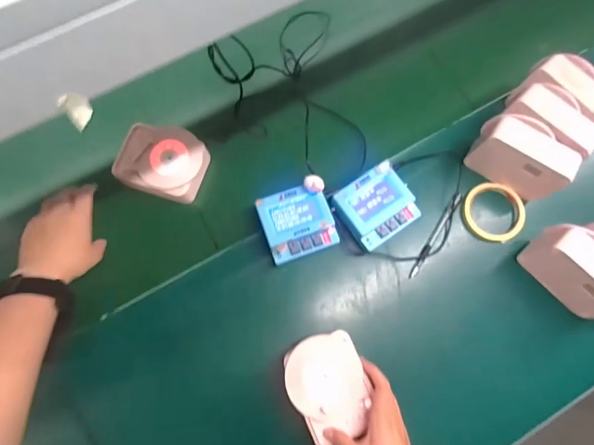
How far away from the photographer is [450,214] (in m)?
0.569

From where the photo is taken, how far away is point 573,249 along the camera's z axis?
1.532ft

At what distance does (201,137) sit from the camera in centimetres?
64.5

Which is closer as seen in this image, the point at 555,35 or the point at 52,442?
the point at 52,442

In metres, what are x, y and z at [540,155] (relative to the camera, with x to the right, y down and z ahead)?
(0.337, -0.093, 0.499)

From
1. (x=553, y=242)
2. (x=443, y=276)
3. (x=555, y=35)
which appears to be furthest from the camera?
(x=555, y=35)

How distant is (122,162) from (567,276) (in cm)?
66.0

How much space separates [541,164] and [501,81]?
29.4 centimetres

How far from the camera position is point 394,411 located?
0.452 meters

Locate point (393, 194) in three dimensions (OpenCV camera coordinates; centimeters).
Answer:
(14.4, -4.2, 53.6)

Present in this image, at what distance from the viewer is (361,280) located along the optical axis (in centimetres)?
55.1

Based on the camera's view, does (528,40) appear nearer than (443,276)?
No

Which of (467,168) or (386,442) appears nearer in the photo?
(386,442)

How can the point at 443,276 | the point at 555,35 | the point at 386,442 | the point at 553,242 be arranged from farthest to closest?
1. the point at 555,35
2. the point at 443,276
3. the point at 553,242
4. the point at 386,442

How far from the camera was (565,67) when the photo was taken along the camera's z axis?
52.4 cm

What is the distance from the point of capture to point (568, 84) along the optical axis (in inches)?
20.76

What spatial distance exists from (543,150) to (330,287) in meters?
0.357

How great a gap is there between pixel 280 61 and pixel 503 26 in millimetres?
415

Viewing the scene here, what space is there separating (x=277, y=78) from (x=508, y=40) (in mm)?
437

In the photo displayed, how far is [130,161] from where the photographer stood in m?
0.554

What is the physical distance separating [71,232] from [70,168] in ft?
0.820

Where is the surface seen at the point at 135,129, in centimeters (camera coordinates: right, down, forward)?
(-25.8, -14.8, 57.5)

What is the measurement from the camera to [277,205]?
537mm
